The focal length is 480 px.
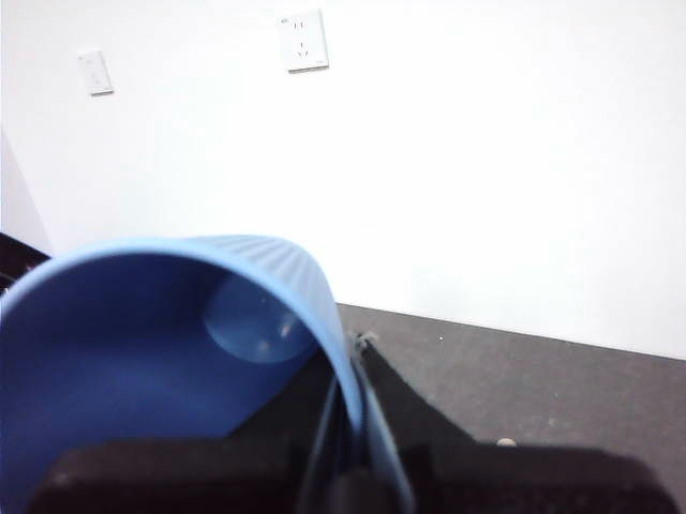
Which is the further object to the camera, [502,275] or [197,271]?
[502,275]

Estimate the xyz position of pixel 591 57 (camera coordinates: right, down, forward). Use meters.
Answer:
(0.300, -0.249, 0.609)

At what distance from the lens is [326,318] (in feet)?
0.347

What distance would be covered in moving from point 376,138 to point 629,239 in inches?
16.00

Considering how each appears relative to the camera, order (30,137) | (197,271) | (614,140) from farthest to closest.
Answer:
(30,137) → (614,140) → (197,271)

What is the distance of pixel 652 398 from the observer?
665 millimetres

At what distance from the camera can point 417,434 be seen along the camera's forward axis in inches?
3.27

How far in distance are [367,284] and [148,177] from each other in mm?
549

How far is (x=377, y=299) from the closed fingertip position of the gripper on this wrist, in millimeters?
841

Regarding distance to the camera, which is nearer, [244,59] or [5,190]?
[244,59]

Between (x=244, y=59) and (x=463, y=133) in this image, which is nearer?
(x=463, y=133)

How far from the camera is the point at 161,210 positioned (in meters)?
1.121

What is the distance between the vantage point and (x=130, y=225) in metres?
1.209

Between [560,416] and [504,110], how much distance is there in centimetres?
42.9

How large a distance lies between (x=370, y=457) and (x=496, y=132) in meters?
0.679

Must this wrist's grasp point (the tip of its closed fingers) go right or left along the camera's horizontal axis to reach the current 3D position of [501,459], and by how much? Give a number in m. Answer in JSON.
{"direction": "right", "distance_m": 0.018}

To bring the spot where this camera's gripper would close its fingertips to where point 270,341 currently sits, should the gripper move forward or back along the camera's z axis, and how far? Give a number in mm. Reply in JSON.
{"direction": "forward", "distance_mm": 77}

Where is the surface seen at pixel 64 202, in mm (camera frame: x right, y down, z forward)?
(-769, -141, 1304)

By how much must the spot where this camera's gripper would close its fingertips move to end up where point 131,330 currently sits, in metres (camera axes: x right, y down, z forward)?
(-0.070, -0.002, 0.022)

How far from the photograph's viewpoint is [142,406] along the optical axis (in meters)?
0.152

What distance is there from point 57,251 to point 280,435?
1619 millimetres

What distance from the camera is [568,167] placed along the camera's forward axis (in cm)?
68.1

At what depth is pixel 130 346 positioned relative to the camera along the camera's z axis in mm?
156

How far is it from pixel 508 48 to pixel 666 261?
1.204 ft

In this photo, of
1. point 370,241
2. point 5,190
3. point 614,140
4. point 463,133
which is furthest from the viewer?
point 5,190

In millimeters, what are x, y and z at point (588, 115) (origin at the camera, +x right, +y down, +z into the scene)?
(313, -185, 640)

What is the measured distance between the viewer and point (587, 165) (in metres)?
0.668
